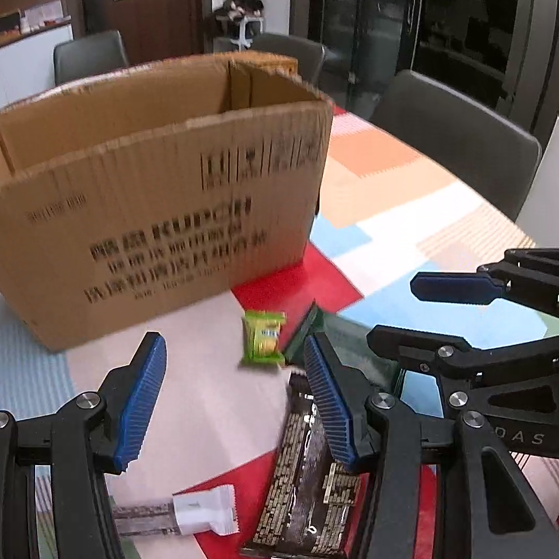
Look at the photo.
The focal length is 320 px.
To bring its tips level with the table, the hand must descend 3.6 inches.
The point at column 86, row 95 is 5.7 inches above the table.
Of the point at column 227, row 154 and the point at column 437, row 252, the point at column 437, row 252 is lower.
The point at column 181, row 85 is 5.3 inches above the table.
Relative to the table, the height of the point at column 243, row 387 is 0.0 inches.
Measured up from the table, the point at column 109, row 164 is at 5.5 inches.
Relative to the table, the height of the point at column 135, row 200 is 4.5 inches.
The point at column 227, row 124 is 5.7 inches above the table.
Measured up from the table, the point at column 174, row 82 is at 5.4 inches.
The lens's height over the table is 8.2 inches.
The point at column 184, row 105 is 4.5 inches above the table.
